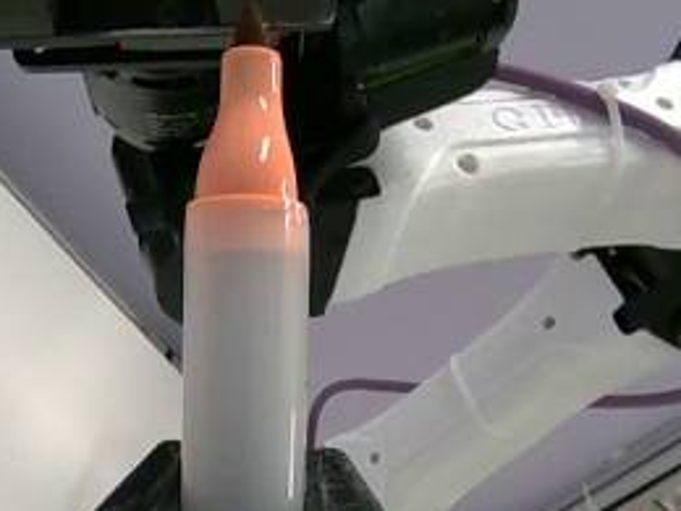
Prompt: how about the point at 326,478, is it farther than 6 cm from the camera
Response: yep

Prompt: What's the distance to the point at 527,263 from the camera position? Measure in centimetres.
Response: approximately 84.7 cm

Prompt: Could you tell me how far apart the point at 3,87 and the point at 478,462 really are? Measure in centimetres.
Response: approximately 49.3 cm

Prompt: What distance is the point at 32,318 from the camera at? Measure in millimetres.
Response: approximately 690 mm

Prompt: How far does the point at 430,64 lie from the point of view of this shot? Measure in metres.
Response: approximately 0.305 m

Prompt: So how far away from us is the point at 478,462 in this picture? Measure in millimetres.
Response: approximately 530 mm

